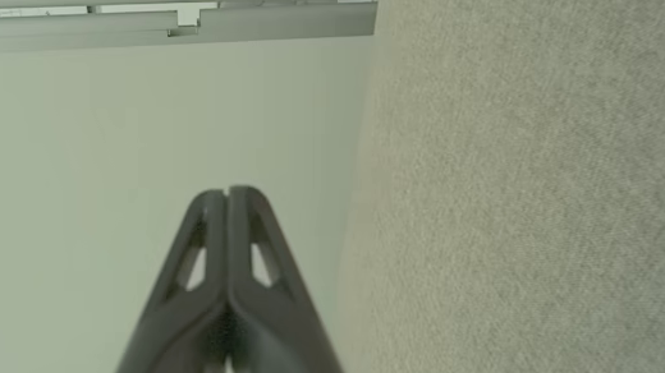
point x=568, y=198 depth from viewpoint - 222 millimeters
point x=574, y=151 z-depth - 218 millimeters
direct distance point x=574, y=151–point x=568, y=198 - 16 millimeters
